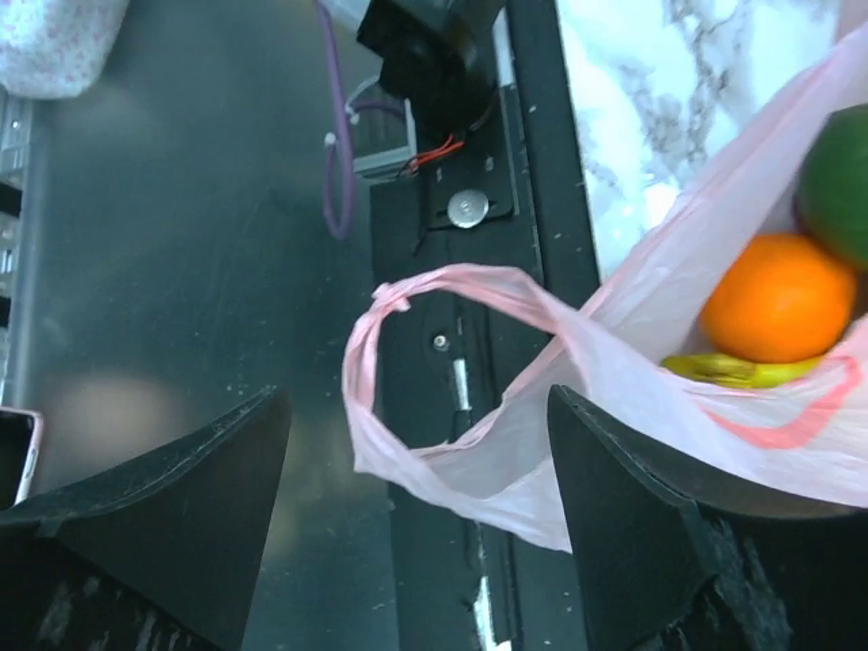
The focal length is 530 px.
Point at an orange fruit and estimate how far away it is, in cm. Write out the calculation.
Pixel: (781, 304)
Opposite edges: (747, 358), (820, 249)
Apparent size = sqrt((820 - 747)^2 + (358 - 249)^2) = 131 px
Physical size ≈ 6.7 cm
Depth = focal length * physical size / apparent size = 530 * 6.7 / 131 = 27.1 cm
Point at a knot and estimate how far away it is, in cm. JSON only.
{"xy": [389, 299], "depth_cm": 23.4}
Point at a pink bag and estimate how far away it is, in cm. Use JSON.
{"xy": [794, 437], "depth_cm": 26.7}
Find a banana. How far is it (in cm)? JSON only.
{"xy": [719, 369], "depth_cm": 28.3}
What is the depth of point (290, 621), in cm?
37.2
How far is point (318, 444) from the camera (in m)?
0.394
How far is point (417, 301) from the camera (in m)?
0.394
